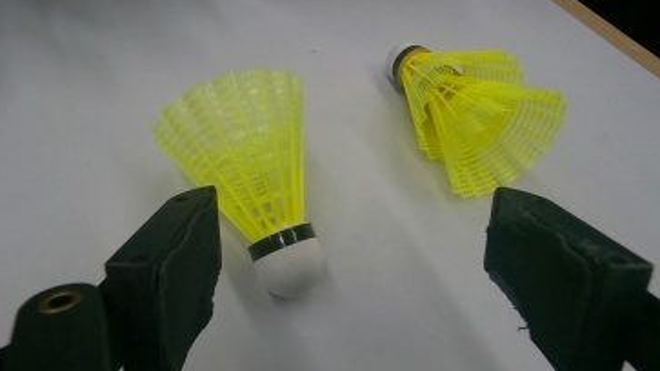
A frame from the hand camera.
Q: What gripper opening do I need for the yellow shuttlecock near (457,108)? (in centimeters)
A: 6.2 centimeters
